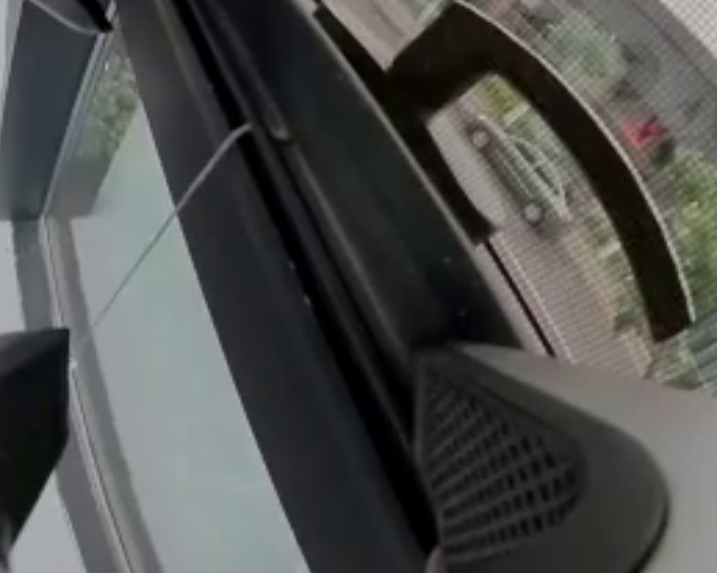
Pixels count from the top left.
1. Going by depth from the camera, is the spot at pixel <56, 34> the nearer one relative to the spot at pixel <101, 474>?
yep
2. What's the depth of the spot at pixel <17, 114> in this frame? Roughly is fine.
51 cm
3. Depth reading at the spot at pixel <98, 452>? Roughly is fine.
76 cm
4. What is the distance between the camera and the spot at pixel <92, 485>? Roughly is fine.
73 cm
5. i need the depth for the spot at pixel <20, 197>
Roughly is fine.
74 cm
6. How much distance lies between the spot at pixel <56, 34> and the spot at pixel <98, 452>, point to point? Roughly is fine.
79 cm
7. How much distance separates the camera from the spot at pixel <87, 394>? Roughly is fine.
78 cm
